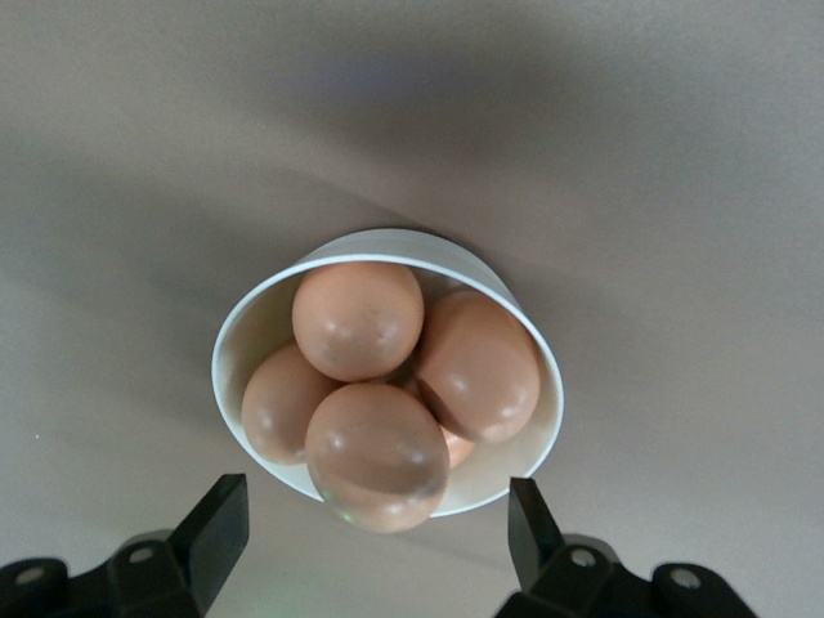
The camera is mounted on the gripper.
sideways move to the brown egg at column 355, row 309 (millimetres; positive means left) = +6
L/R offset to the white bowl at column 255, row 327 (millimetres; use signs: + is left) = +45
distance from camera to the brown egg at column 355, row 309 (millimetres) = 144
fingertips to the white bowl at column 255, row 327 along approach axis (millimetres) = 18
